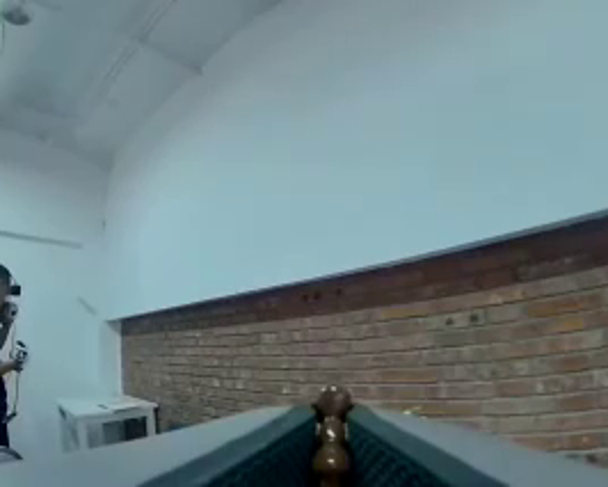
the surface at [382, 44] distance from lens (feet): 4.1
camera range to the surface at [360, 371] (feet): 4.2
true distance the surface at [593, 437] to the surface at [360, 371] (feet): 2.7
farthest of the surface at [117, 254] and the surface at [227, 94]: surface at [117, 254]
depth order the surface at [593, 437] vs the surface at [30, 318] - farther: surface at [30, 318]
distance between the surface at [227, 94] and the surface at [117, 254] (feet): 5.7
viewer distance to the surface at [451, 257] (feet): 3.6
